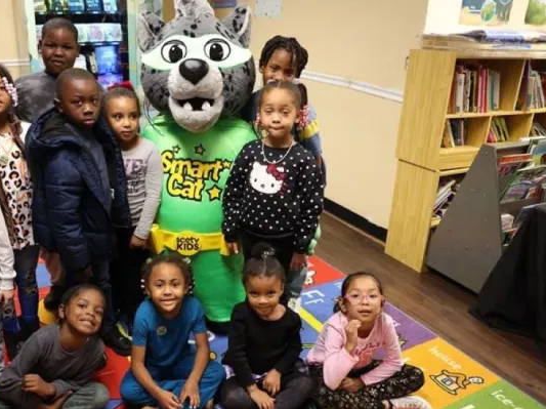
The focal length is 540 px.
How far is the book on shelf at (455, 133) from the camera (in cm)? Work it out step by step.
Edges: (454, 119), (454, 146)
Physical size ~ 15.5 cm
Apparent size = 146 - 119 = 27 px
Depth = focal length * physical size / apparent size = 540 * 15.5 / 27 = 310.0 cm
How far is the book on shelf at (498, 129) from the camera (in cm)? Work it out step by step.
Edges: (498, 116), (498, 142)
Physical size ~ 15.0 cm
Apparent size = 142 - 116 = 26 px
Depth = focal length * physical size / apparent size = 540 * 15.0 / 26 = 311.5 cm
